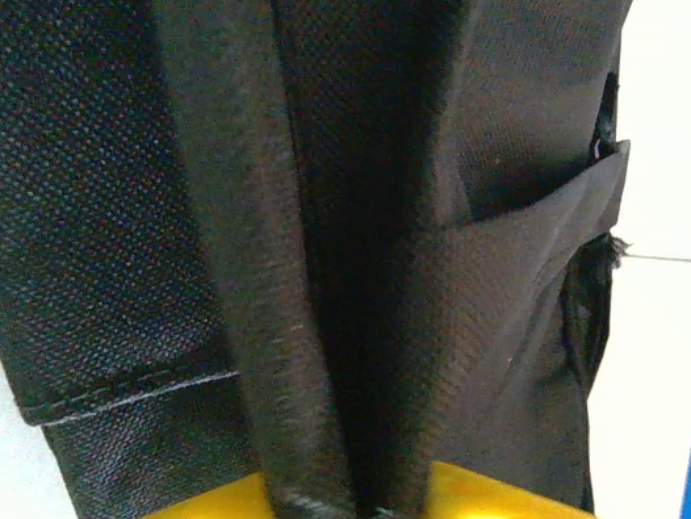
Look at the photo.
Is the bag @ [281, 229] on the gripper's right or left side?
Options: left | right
left
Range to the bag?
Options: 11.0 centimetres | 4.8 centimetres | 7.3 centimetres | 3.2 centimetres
7.3 centimetres
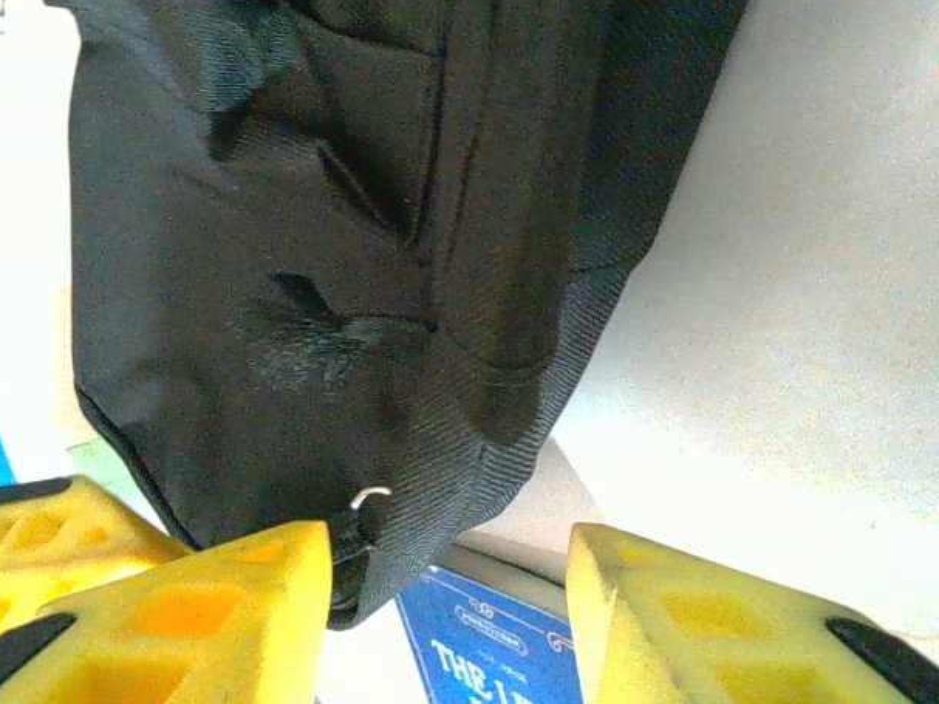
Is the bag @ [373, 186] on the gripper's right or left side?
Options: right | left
left
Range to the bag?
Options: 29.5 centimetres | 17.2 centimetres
17.2 centimetres
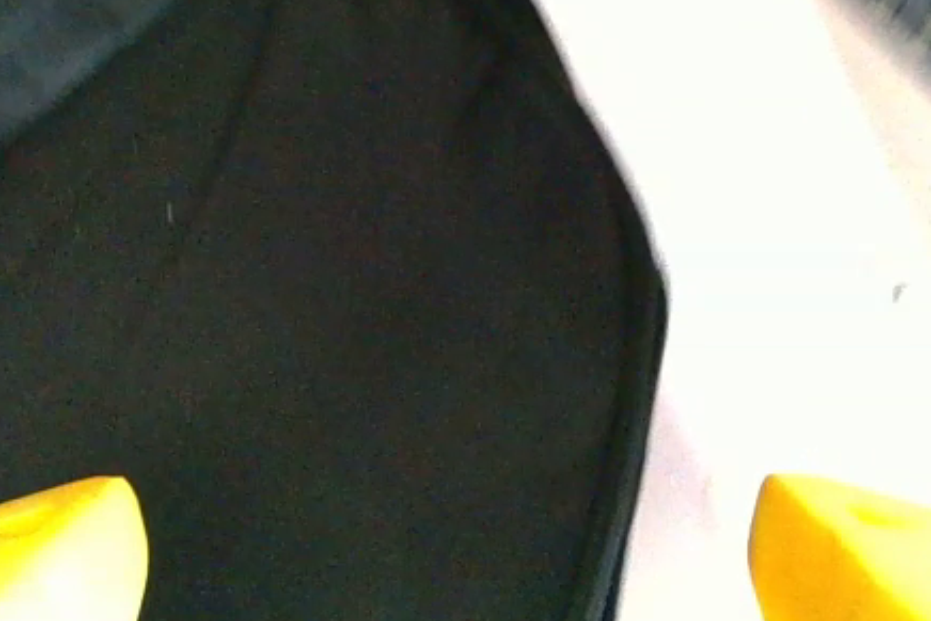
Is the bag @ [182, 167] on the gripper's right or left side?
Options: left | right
left
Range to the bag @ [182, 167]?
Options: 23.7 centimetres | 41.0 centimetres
23.7 centimetres
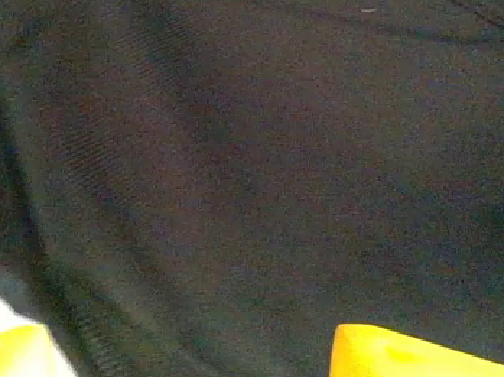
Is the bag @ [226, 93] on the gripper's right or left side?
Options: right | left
right
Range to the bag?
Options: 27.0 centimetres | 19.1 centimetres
19.1 centimetres
